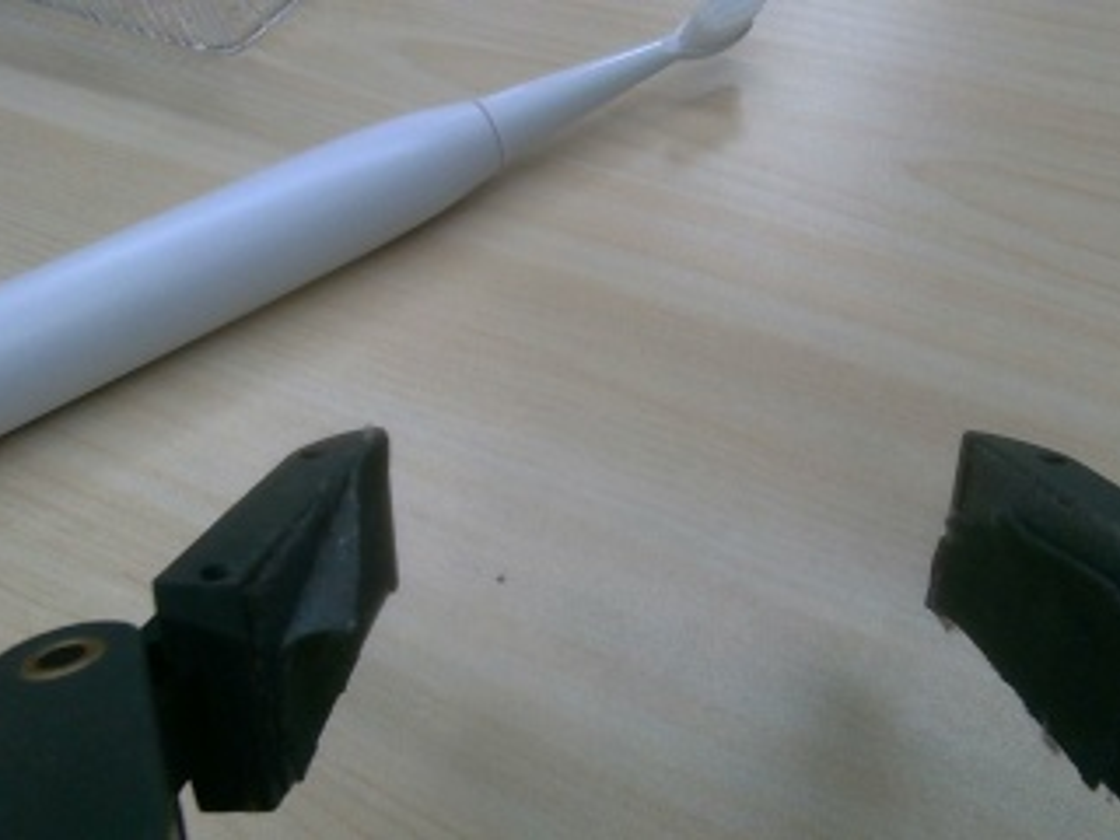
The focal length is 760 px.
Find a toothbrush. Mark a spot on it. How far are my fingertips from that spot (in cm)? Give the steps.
Where the fingertips would meet: pixel (656, 478), depth ≈ 11.2 cm
Toothbrush: pixel (225, 211), depth ≈ 15.5 cm
Forward = object depth - fingertip depth = 15.5 - 11.2 = 4.3 cm
Right of the fingertips ≈ -8.5 cm
Down from the fingertips ≈ -5.1 cm
Straight-line distance = √(forward² + right² + down²) = √(4.3² + (-8.5)² + (-5.1)²) = 10.8 cm
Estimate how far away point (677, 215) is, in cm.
18.1
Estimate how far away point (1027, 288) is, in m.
0.167
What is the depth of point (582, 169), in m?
0.190
